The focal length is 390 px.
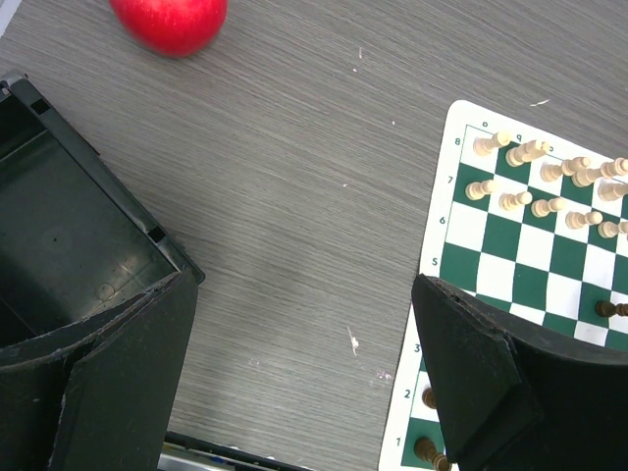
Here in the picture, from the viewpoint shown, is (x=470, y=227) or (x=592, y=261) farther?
(x=592, y=261)

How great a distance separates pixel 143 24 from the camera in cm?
24.1

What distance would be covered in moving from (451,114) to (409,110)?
0.041 metres

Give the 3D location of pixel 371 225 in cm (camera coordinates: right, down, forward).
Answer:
(4.6, -1.0, 31.6)

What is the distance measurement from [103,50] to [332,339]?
10.84 inches

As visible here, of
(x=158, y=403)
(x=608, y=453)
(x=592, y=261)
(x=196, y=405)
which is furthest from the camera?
(x=592, y=261)

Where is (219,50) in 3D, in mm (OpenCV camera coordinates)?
(-75, -147, 300)

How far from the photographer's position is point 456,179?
338 mm

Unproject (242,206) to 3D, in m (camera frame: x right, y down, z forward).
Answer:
(-0.055, -0.024, 0.293)

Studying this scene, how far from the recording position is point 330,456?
0.290 metres

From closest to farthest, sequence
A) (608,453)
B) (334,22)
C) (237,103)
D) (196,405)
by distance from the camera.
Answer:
(608,453) → (196,405) → (237,103) → (334,22)

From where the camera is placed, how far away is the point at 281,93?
1.013ft

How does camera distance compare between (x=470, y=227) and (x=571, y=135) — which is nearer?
(x=470, y=227)

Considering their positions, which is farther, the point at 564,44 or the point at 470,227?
the point at 564,44

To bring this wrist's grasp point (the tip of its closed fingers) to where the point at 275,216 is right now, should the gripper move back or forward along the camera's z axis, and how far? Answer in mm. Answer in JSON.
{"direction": "forward", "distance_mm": 149}

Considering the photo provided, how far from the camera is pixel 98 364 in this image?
0.079 meters

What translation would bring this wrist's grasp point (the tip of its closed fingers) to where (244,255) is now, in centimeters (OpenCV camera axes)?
(-4.9, -0.5, 14.1)

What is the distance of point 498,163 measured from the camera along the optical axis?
1.145ft

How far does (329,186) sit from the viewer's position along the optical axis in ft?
1.018

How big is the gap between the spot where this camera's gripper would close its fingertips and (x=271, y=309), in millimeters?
149

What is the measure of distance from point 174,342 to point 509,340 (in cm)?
9.8

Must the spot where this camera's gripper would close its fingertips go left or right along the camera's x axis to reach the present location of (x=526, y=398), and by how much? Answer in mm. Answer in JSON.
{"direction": "right", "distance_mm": 45}

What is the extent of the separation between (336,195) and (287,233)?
5.0cm

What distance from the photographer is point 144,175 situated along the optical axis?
27.9 centimetres

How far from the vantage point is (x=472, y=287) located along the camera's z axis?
0.329 metres

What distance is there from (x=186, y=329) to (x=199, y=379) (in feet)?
0.517

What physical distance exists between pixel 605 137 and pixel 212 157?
1.254 feet
